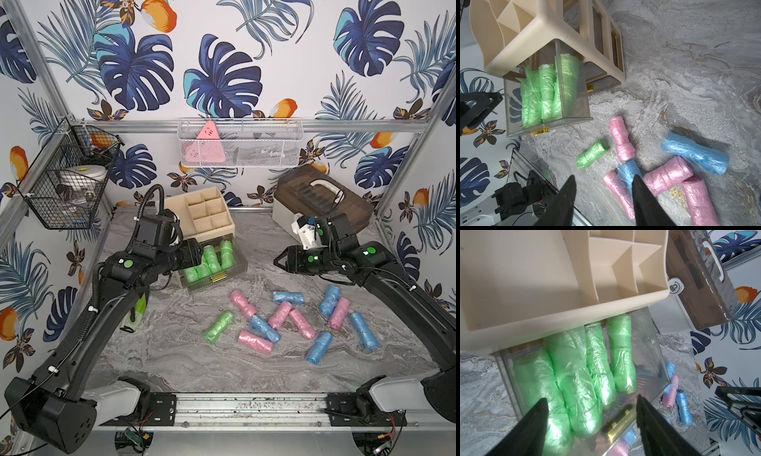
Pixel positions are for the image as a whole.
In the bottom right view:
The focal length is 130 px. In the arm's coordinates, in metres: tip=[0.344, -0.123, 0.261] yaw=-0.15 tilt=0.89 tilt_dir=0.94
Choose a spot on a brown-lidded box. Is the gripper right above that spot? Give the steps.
Brown-lidded box: at (695, 278)
Where the gripper would land: (569, 395)
Offset right in the picture ≈ 0.363 m
Offset up in the picture ≈ 0.260 m
Picture right, in the arm's axes = (cos(yaw), sin(yaw)) = (cos(-0.15), sin(-0.15)) = (0.989, -0.149)
Picture up, in the arm's axes = (-sin(yaw), cos(yaw)) = (0.149, 0.989)
Move = offset right × picture right + offset up × picture up = 0.363 × (0.989, -0.149) + 0.260 × (0.149, 0.989) = (0.398, 0.203) m
Goal = tip + move = (0.344, -0.123) + (0.398, 0.203) = (0.742, 0.080) m
Distance to move = √(0.398² + 0.203²) = 0.447 m
Lined up (within 0.02 m)? 0.447 ≥ 0.02, so no
